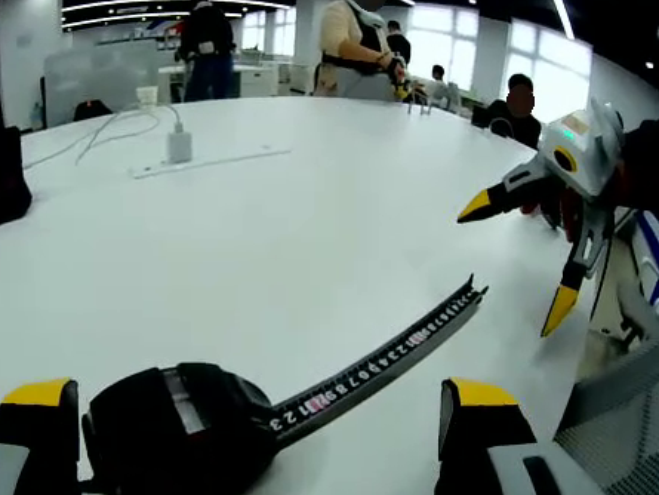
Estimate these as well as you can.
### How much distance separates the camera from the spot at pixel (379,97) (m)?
1.549 metres

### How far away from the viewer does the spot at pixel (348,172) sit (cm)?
53.7 centimetres

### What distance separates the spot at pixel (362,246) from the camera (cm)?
35.1 centimetres

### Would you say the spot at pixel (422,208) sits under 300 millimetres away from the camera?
no

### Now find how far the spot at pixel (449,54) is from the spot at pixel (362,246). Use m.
5.776 metres

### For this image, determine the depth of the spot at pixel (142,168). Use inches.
17.0 inches

